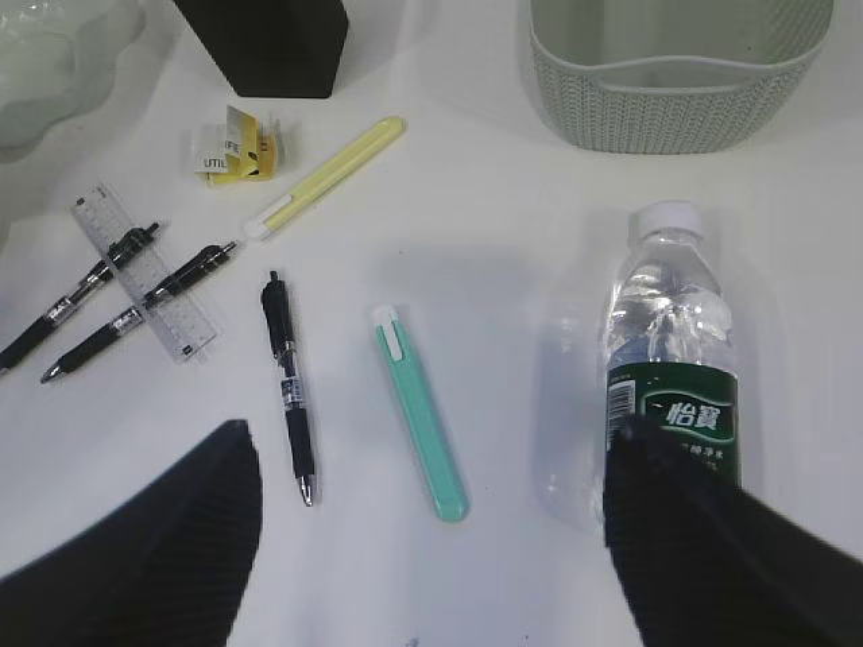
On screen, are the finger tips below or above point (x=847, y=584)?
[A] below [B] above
B
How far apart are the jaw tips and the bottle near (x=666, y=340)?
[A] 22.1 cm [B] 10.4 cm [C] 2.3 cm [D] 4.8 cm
A
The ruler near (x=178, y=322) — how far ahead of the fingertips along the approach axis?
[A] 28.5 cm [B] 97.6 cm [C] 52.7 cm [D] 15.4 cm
A
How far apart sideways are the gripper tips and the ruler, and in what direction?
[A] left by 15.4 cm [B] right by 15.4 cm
A
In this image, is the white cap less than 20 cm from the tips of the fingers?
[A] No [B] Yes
A
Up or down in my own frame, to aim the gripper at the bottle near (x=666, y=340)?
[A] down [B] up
A
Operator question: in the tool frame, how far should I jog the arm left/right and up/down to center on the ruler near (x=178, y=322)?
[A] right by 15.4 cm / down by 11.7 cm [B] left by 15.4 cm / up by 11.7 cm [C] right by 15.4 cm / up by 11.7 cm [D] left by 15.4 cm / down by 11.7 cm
D
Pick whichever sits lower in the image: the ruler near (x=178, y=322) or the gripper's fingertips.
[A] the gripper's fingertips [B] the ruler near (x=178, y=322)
A
